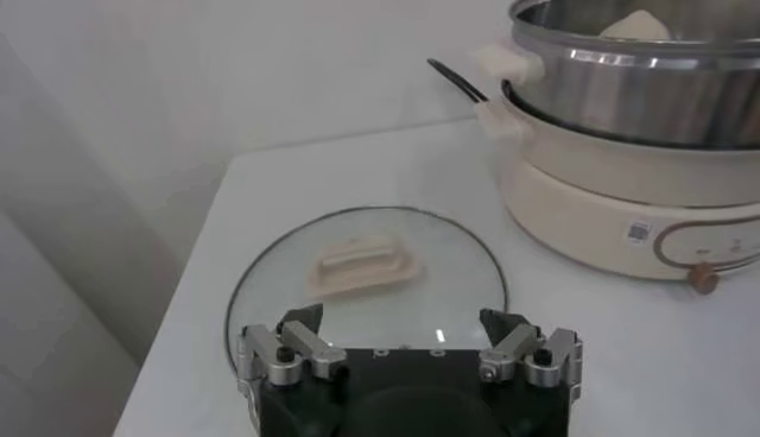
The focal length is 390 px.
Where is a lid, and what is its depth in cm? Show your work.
Location: (401, 274)
Opposite edges: (240, 280), (503, 276)
Apparent size = √((503 - 240)² + (280 - 276)²) = 263 px
Actual size ≈ 27.6 cm
Depth = focal length · actual size / apparent size = 390 · 27.6 / 263 = 40.9 cm
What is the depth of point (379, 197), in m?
0.523
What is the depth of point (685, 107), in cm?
27.5
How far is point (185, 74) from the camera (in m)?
0.584
